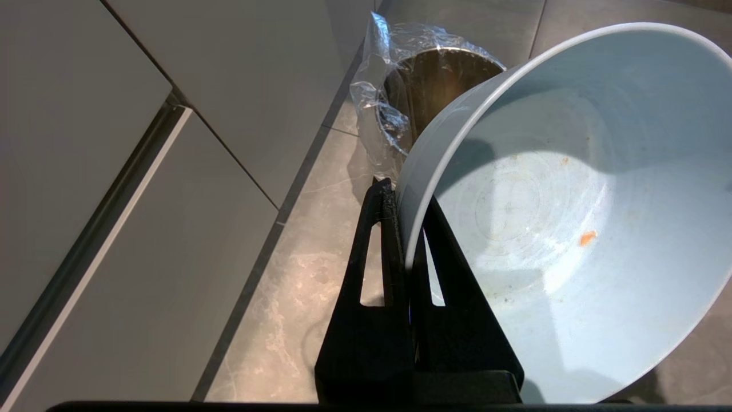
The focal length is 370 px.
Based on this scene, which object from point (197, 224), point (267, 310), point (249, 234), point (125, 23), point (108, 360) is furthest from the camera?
point (267, 310)

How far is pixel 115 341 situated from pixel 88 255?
113 mm

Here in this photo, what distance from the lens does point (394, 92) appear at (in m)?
0.517

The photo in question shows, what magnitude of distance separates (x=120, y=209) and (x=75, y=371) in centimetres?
15.5

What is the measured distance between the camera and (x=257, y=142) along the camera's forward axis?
51.4 centimetres

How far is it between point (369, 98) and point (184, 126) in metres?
0.238

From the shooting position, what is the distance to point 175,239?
0.412 metres

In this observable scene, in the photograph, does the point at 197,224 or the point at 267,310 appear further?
the point at 267,310

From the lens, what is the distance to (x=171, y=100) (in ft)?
1.161

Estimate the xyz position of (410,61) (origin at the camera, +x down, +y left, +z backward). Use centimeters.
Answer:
(-21.4, -6.2, -52.9)

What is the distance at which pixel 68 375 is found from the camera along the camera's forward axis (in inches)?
13.06

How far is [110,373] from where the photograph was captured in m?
0.383

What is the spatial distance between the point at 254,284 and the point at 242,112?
382mm

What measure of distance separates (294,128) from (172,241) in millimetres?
283

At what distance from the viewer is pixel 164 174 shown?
0.364 metres

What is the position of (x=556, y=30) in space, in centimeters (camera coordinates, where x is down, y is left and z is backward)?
(-43.8, -45.8, -89.2)

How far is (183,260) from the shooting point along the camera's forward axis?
43.8 centimetres

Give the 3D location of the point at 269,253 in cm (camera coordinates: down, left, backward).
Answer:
(8.4, 19.6, -74.8)

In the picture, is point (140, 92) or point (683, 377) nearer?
point (140, 92)

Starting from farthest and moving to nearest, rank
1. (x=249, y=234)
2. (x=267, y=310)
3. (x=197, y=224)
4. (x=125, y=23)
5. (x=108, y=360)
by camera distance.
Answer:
1. (x=267, y=310)
2. (x=249, y=234)
3. (x=197, y=224)
4. (x=108, y=360)
5. (x=125, y=23)

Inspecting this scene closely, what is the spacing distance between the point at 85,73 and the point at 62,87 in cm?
1.9

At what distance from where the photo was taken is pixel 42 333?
0.297m

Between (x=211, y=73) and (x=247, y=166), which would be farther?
(x=247, y=166)
